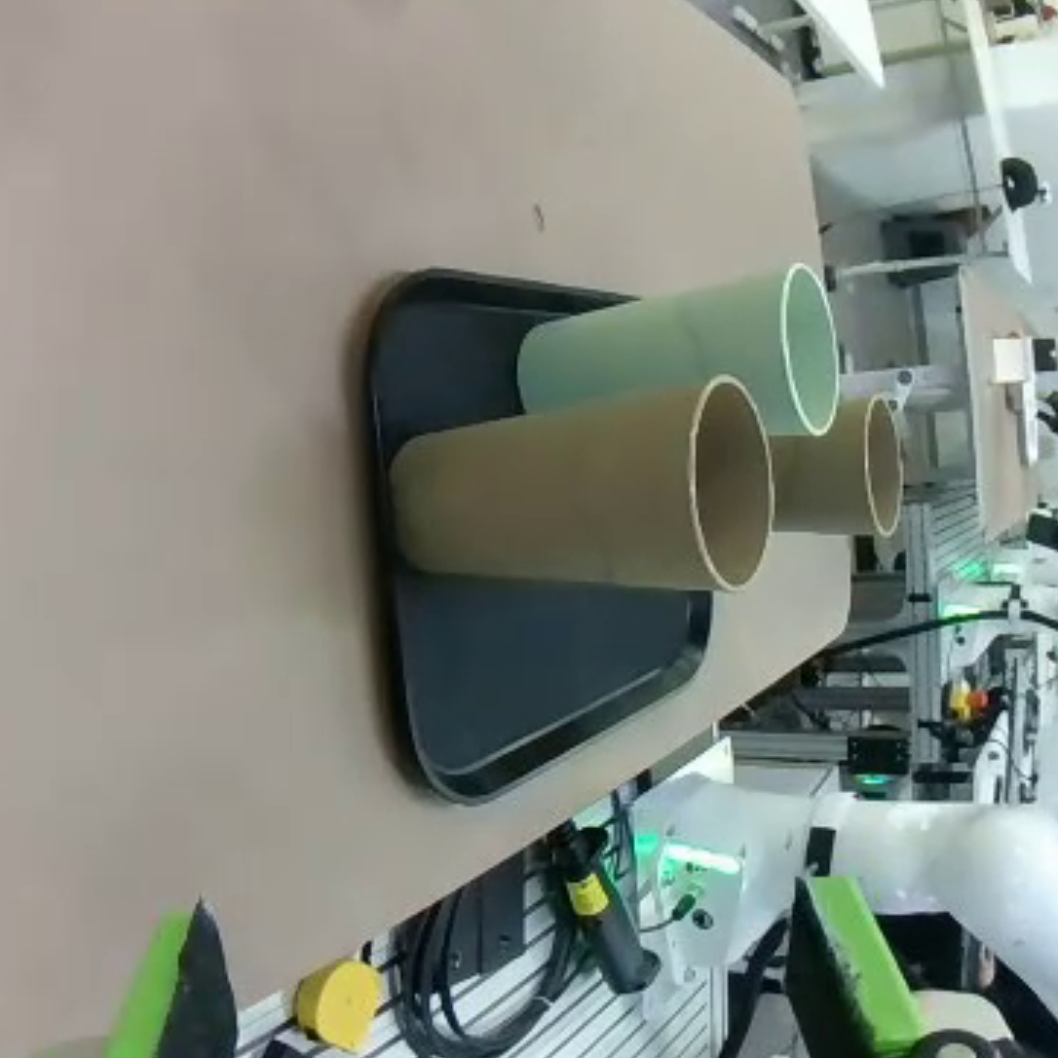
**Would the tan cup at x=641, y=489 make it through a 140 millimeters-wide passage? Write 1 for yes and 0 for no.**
1

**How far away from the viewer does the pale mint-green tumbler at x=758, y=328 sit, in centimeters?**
about 47.8 centimeters

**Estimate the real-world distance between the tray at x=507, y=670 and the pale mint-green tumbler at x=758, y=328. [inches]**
about 8.7 inches

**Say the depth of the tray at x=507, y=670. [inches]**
about 22.0 inches

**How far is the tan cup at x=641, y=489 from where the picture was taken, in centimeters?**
about 39.2 centimeters

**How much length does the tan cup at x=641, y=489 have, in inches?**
about 6.6 inches

